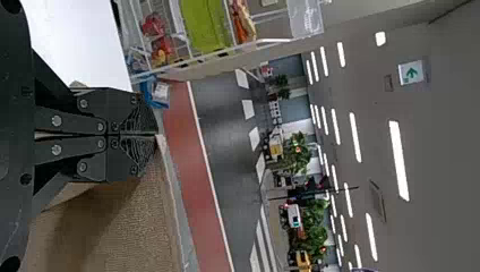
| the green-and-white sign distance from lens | 2.66 m |
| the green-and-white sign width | 0.25 m |
